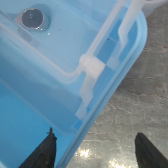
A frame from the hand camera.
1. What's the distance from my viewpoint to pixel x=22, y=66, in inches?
6.6 inches
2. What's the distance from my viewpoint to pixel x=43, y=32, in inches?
5.7 inches
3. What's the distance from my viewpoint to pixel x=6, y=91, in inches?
6.6 inches
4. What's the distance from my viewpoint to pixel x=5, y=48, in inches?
6.8 inches
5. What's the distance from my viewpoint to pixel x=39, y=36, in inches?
5.8 inches
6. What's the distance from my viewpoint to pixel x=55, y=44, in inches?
5.7 inches
